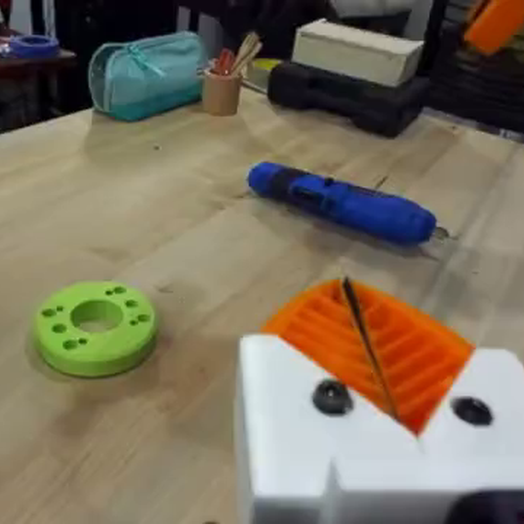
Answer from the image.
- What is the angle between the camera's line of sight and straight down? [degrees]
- Approx. 56°
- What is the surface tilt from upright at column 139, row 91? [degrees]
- Approx. 9°
